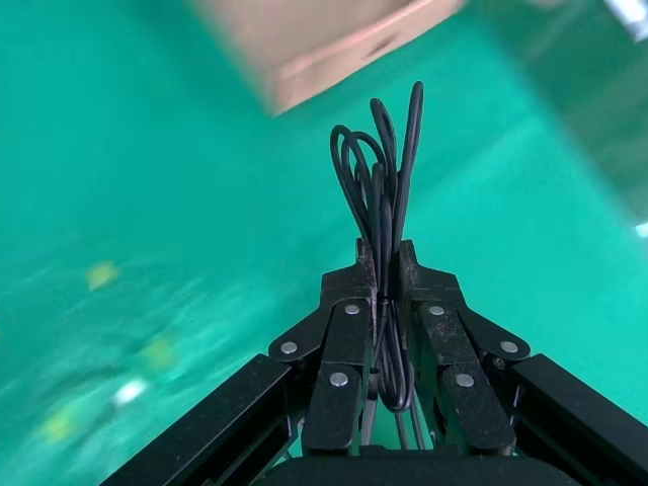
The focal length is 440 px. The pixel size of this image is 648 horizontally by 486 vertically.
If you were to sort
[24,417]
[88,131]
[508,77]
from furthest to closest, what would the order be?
[508,77] > [88,131] > [24,417]

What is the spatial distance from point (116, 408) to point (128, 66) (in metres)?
0.224

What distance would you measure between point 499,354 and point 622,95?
0.414 metres

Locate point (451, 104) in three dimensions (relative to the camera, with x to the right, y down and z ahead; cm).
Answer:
(10.1, -11.0, 34.6)

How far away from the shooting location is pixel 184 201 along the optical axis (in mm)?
299

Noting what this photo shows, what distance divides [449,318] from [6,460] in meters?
0.262

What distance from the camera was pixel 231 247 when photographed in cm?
29.6

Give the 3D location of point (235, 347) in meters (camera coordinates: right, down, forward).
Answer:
(-0.055, 0.065, 0.279)

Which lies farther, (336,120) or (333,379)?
(336,120)

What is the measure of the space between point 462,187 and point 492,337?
0.798 ft

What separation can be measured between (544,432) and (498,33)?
14.98 inches

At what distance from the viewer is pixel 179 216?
296mm

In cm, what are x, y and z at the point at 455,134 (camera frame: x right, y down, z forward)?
(10.3, -8.5, 34.0)

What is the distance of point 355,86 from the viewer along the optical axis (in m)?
0.336

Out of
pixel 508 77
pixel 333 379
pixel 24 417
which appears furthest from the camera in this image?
pixel 508 77

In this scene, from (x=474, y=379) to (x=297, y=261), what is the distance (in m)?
0.219

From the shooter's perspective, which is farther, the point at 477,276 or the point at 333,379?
the point at 477,276

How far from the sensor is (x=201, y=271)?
0.289m

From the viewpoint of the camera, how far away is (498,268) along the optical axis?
31.4 cm

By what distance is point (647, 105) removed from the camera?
39.5cm

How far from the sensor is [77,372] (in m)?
0.262

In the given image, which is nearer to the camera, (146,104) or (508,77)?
(146,104)

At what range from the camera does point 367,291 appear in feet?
0.414
